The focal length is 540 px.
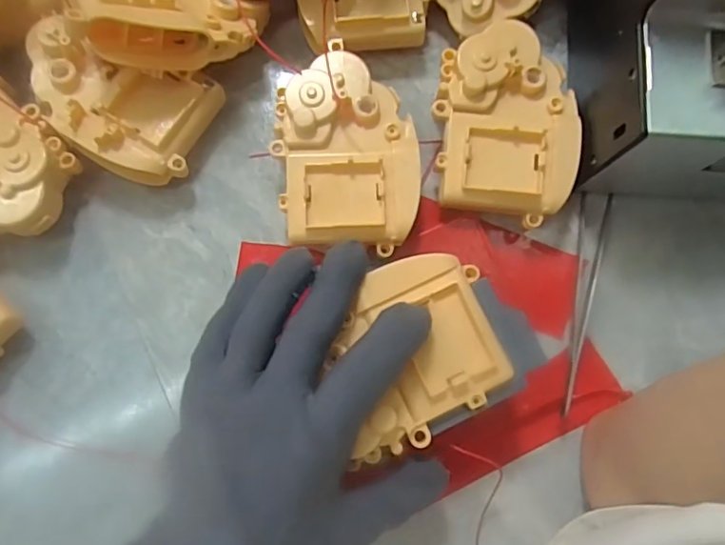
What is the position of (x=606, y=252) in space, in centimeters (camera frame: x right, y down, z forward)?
(13.5, -1.1, 30.0)

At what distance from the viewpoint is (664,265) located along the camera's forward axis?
0.995 feet

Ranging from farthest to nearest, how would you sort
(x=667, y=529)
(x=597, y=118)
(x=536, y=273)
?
1. (x=536, y=273)
2. (x=597, y=118)
3. (x=667, y=529)

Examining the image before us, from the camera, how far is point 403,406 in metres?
0.23

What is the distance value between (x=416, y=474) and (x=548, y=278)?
0.13m

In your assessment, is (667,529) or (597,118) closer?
(667,529)

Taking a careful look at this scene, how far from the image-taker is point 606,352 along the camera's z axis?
0.29 metres

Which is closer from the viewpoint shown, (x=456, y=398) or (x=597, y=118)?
(x=456, y=398)

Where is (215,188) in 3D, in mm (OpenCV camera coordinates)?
(-82, -47, 302)

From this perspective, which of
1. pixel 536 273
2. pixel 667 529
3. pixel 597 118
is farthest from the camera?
pixel 536 273

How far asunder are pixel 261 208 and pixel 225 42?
0.282 feet

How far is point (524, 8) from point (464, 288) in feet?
0.54

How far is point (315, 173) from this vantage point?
0.27 metres

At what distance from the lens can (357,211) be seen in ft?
0.89

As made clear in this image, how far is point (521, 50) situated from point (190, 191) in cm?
19.3

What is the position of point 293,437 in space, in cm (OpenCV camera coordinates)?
(-2.6, 6.1, 20.1)

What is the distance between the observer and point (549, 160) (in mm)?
277

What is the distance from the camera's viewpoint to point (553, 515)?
0.28 metres

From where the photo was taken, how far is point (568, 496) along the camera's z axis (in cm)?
28.0

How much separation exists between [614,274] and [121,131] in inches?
10.65

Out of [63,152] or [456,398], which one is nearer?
[456,398]

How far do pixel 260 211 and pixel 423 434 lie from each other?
0.15 metres

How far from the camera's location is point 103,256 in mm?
296
